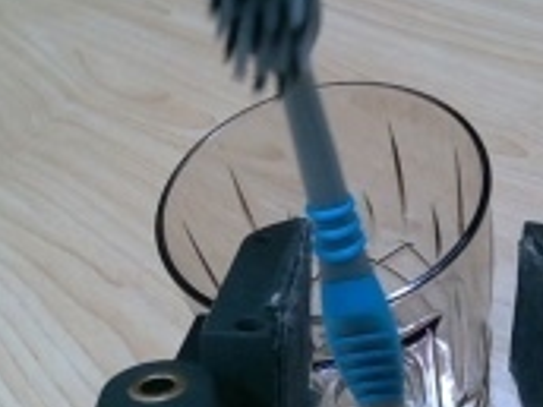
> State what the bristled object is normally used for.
It is normally used for cleaning teeth.
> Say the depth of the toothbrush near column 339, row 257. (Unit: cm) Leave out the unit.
10.1
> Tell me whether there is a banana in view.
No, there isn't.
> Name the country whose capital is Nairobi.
Kenya
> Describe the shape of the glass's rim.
Round
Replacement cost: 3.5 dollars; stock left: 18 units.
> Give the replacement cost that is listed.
3.5 dollars
